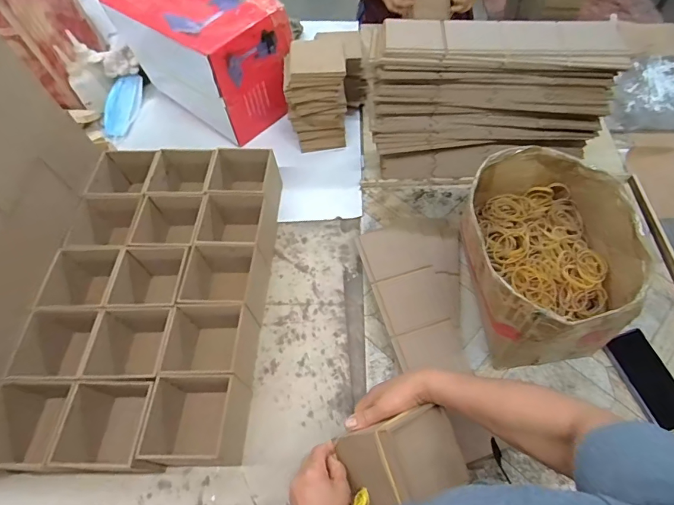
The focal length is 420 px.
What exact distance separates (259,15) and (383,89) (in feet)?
1.01

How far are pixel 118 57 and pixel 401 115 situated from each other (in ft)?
2.51

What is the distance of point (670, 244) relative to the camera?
778 mm

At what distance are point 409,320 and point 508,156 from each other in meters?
0.33

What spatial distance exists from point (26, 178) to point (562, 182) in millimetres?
897

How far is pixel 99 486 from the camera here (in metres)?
0.67

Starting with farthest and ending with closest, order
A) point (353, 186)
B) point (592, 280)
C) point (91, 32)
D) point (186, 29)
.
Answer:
point (91, 32) → point (353, 186) → point (186, 29) → point (592, 280)

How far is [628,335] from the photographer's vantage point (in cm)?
68.6

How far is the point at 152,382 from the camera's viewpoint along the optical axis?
63.8 cm

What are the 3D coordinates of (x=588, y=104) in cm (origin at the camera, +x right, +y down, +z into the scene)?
(47.7, -28.2, 74.8)

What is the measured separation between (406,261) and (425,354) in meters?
0.18

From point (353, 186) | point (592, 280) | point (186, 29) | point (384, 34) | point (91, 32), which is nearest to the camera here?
point (592, 280)

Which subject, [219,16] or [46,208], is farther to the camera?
[219,16]

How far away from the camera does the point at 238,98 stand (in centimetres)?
94.1

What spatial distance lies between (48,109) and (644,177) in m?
1.23

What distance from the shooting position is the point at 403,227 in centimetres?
83.3

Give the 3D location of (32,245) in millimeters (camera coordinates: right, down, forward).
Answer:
(-485, -11, 732)

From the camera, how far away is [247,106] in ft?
3.19

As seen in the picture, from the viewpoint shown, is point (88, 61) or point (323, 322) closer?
point (323, 322)

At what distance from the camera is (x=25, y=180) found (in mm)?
720

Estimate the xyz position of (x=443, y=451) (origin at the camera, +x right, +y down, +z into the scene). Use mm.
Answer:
(133, 247, 510)

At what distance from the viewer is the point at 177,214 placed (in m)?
0.94

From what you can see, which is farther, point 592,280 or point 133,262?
point 133,262
